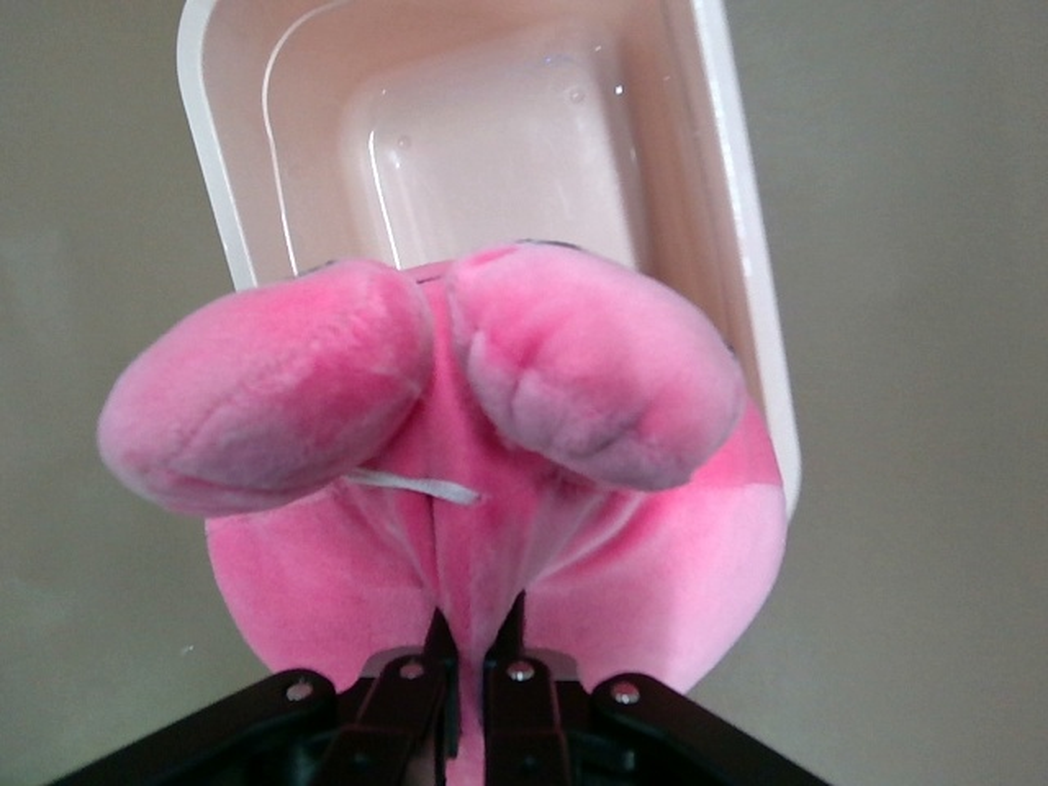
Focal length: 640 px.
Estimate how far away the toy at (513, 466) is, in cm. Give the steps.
Real span: about 13.7 cm
Opposite edges: (224, 596), (737, 367)
Span in the image = sqrt((737 - 224)^2 + (596 - 367)^2) = 562 px
Depth = focal length * real span / span in the image = 640 * 13.7 / 562 = 15.6 cm
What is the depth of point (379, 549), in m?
0.154
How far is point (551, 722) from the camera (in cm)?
10.2
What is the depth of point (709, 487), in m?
0.162
